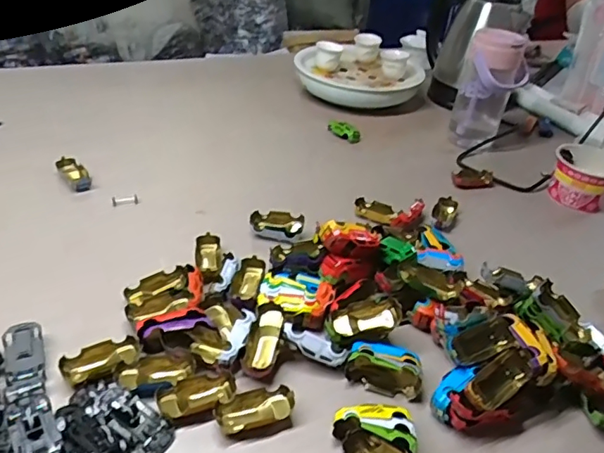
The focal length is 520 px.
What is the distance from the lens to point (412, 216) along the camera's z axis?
2.165ft

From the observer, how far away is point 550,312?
0.497 meters

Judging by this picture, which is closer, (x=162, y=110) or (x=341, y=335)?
(x=341, y=335)

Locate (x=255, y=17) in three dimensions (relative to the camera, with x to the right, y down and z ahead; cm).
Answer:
(-20.2, -90.3, 225.2)

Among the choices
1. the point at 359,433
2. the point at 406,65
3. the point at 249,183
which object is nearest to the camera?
the point at 359,433

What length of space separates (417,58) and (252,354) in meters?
0.842

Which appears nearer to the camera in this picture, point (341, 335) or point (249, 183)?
point (341, 335)

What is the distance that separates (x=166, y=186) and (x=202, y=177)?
1.98 inches

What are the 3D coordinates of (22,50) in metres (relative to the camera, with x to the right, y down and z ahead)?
(-1.056, -0.664, 1.977)

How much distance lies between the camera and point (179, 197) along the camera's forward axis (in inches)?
26.62

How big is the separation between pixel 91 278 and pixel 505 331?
0.413 metres

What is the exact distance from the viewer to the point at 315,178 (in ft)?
2.418

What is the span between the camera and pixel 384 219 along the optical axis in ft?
2.196

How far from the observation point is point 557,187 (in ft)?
2.433

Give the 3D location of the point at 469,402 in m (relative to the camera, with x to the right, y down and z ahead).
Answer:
(0.137, 0.143, 0.426)

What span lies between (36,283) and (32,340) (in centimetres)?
10.0

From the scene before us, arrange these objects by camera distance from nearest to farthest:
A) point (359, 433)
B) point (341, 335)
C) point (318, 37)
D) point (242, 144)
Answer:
point (359, 433), point (341, 335), point (242, 144), point (318, 37)

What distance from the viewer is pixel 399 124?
0.890 meters

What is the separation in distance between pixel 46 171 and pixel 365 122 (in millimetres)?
496

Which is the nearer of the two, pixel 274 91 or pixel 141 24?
pixel 274 91

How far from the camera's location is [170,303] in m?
0.520

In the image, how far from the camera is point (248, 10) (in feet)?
7.375

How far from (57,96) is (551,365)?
0.826 meters
